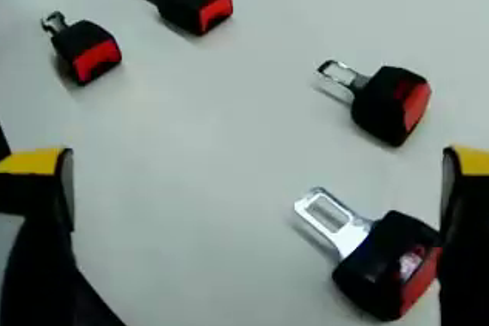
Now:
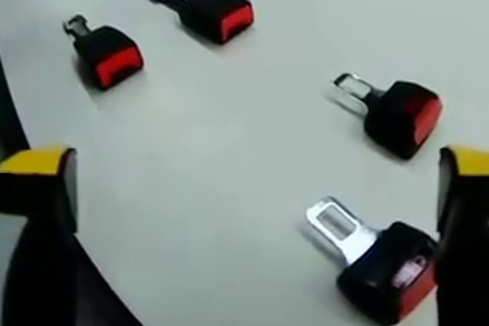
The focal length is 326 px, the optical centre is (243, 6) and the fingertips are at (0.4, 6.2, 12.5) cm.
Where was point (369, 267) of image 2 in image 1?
[365, 261]
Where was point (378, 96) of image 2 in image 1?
[364, 83]
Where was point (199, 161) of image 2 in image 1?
[182, 155]
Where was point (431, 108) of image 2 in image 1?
[419, 94]
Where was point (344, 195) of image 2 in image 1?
[334, 185]
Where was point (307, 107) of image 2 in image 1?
[291, 97]
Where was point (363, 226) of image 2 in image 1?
[355, 217]
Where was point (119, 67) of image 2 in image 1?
[97, 61]
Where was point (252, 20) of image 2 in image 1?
[231, 11]
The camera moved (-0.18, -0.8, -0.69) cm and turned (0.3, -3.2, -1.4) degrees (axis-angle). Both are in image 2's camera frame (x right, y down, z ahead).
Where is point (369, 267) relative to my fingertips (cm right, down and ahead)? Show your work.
In image 1: (365, 261)
Lens distortion: too large to triangulate
Depth ~ 11.0 cm
Right of the camera ~ 6.0 cm
Down from the camera ~ 12.5 cm
Offset = (right, down, depth) - fingertips = (6.0, 12.5, 11.0) - (0.4, 6.2, 12.5) = (5.6, 6.3, -1.5) cm
Would the fingertips close on that exact spot? no
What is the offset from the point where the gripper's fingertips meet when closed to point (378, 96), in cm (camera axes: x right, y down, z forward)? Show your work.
In image 1: (364, 83)
Lens distortion: too large to triangulate
Depth ~ 22.4 cm
Right of the camera ~ 10.2 cm
Down from the camera ~ 6.8 cm
Offset = (right, down, depth) - fingertips = (10.2, 6.8, 22.4) - (0.4, 6.2, 12.5) = (9.8, 0.6, 9.9) cm
Would the fingertips close on that exact spot? no
